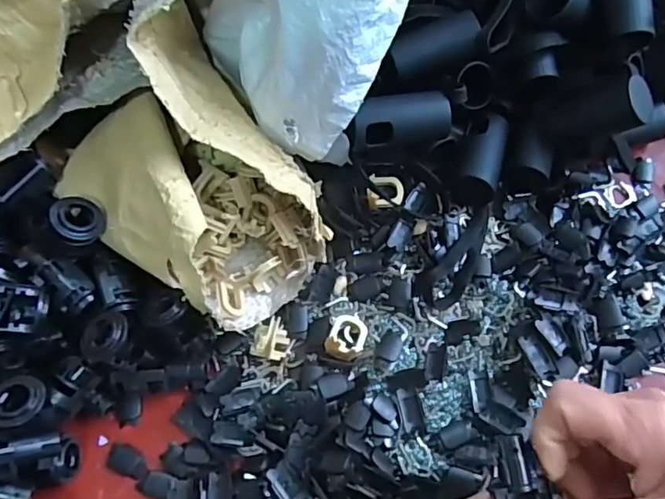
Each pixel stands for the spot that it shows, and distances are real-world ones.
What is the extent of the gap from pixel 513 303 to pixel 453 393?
0.067m

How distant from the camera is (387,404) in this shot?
1.047ft

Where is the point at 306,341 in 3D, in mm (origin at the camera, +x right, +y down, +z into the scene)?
(-15, 58, 345)

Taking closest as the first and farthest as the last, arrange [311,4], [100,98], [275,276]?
1. [311,4]
2. [100,98]
3. [275,276]

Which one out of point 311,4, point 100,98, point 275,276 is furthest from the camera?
point 275,276

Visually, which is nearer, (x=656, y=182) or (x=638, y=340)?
(x=638, y=340)

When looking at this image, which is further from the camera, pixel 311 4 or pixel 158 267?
pixel 158 267

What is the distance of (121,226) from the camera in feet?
1.062

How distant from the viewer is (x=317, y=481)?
29.8 centimetres

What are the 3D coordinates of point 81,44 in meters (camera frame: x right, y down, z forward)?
(-0.137, -0.114, 0.312)

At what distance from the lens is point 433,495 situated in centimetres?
29.4

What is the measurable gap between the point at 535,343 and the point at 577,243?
0.077 m

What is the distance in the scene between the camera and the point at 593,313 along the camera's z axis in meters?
0.319

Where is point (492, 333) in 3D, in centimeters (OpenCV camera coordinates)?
(10.0, 5.2, 33.0)

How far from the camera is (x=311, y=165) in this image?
356mm

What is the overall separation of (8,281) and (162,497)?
147 millimetres

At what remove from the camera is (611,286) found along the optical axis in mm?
320

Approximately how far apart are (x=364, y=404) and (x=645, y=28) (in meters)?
0.283

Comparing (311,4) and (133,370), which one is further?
(133,370)

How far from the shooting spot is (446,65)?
0.340 metres

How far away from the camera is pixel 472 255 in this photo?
33.6 centimetres

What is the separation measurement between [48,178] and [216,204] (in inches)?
3.91

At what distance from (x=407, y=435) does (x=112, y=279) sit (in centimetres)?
19.1
